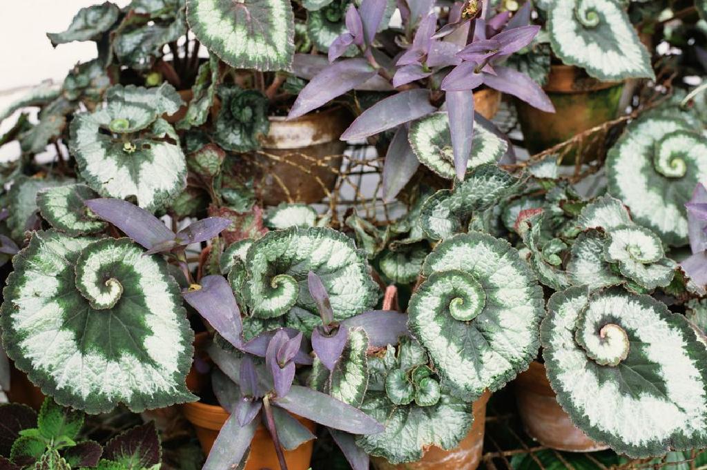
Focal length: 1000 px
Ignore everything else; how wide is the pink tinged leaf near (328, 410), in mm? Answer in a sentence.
To fit around the pink tinged leaf near (328, 410), the fingers should spread 26mm.
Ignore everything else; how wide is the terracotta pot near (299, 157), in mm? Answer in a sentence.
To fit around the terracotta pot near (299, 157), the fingers should spread 138mm.
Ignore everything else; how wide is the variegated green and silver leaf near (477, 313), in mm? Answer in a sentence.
To fit around the variegated green and silver leaf near (477, 313), the fingers should spread 125mm.
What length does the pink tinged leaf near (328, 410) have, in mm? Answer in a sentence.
A ruler laid along the pink tinged leaf near (328, 410) would read about 100mm.
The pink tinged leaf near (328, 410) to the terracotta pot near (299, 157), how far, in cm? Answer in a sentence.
The pink tinged leaf near (328, 410) and the terracotta pot near (299, 157) are 34.4cm apart.
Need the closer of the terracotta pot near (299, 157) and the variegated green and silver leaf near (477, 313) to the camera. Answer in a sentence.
Of the terracotta pot near (299, 157) and the variegated green and silver leaf near (477, 313), the shallower in depth is the variegated green and silver leaf.
